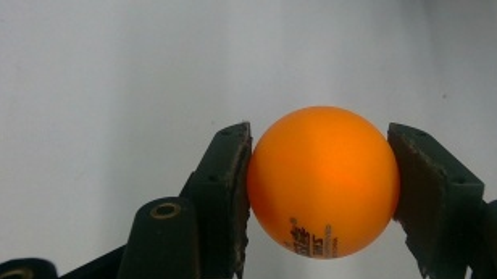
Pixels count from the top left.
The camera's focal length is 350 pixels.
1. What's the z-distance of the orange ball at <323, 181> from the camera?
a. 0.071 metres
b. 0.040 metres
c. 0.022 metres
a. 0.071 metres
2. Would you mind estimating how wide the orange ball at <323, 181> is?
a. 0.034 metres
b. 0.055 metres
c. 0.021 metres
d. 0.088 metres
a. 0.034 metres
